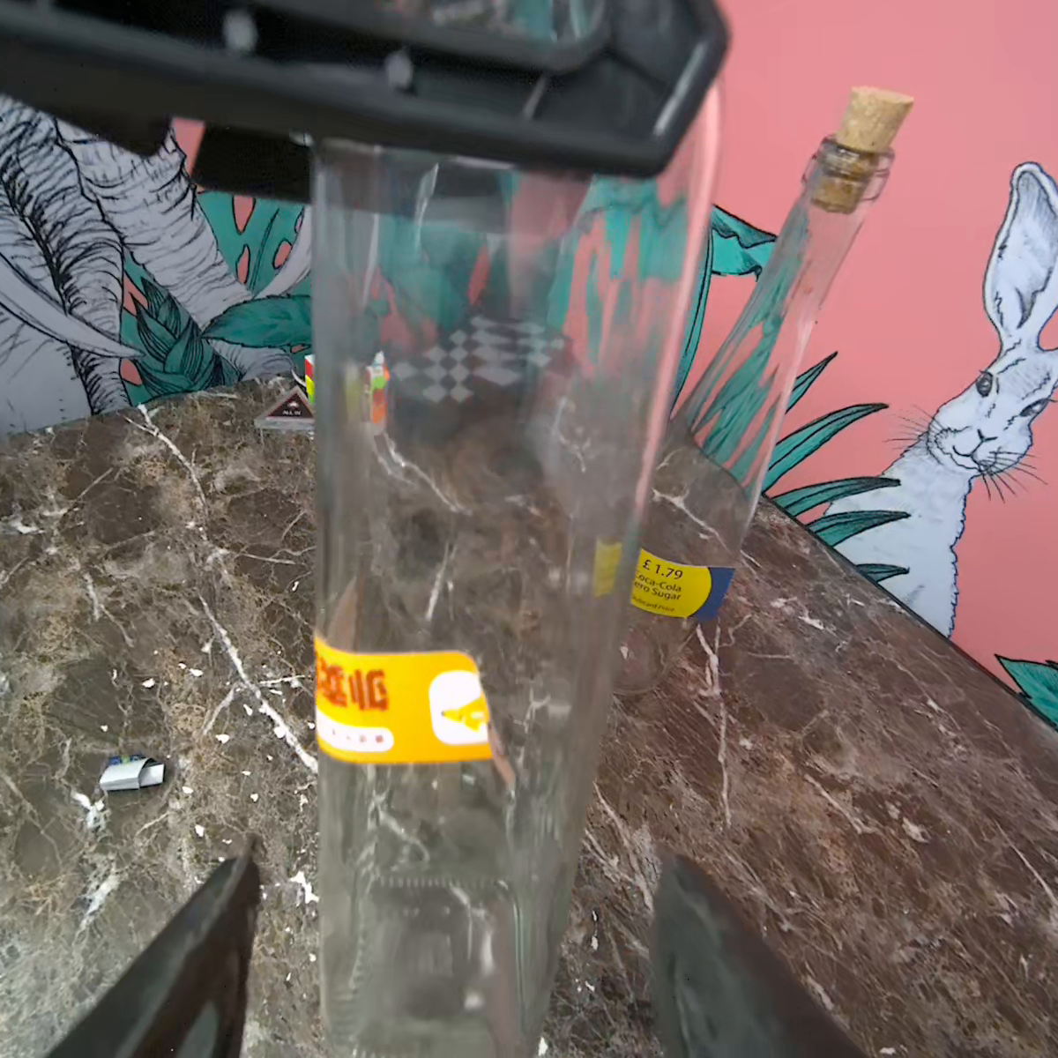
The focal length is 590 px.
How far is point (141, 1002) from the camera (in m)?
0.064
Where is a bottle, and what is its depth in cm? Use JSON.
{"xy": [719, 438], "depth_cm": 30.4}
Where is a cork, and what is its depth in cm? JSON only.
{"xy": [878, 108], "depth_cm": 21.2}
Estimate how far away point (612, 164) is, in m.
0.064
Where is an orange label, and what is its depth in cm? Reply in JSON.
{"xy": [402, 707], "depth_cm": 9.4}
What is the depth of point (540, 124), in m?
0.062
